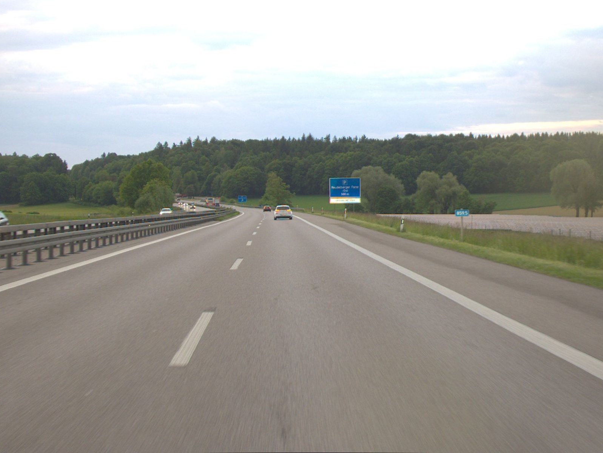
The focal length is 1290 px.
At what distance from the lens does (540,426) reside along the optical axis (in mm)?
9179

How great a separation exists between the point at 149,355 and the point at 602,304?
939 cm

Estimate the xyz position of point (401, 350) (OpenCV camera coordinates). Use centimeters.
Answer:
(108, 133, 1391)

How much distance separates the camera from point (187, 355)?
13463mm

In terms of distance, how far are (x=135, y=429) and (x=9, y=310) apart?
10123 mm

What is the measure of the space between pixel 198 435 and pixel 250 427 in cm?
54

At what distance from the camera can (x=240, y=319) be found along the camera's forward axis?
17656 mm

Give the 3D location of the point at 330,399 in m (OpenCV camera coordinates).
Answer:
(0.23, 1.39, 10.45)

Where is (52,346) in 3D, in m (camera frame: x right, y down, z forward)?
(-2.74, 1.31, 14.21)

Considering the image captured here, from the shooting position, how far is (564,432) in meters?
8.84

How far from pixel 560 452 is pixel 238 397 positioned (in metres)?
3.19

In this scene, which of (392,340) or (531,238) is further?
(531,238)

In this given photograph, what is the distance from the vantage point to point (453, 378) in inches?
460

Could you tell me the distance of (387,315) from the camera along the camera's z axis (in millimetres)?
18239

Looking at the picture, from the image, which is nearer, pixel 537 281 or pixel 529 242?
pixel 537 281

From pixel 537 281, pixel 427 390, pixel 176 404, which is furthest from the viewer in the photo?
pixel 537 281

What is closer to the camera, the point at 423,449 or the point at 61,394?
the point at 423,449

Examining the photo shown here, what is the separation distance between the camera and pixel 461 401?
10.3m

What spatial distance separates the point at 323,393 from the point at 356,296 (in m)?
11.3

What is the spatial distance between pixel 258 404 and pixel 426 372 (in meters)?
2.40

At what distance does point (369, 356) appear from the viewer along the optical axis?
13.4 metres

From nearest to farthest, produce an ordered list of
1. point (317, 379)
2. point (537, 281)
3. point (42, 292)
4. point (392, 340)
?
point (317, 379) → point (392, 340) → point (42, 292) → point (537, 281)

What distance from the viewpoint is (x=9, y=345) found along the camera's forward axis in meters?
14.3
